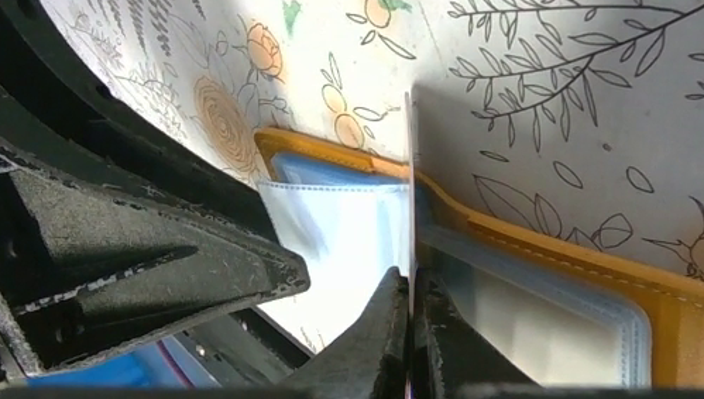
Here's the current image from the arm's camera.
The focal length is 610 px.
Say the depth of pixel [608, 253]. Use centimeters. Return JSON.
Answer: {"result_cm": 12.1}
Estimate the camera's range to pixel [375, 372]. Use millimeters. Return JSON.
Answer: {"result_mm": 84}
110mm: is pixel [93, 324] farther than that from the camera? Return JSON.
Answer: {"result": true}
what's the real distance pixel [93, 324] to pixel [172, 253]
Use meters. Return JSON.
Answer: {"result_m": 0.036}
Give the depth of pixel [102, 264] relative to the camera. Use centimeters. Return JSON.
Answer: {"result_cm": 18.5}
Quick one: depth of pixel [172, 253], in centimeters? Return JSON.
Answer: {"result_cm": 18.6}
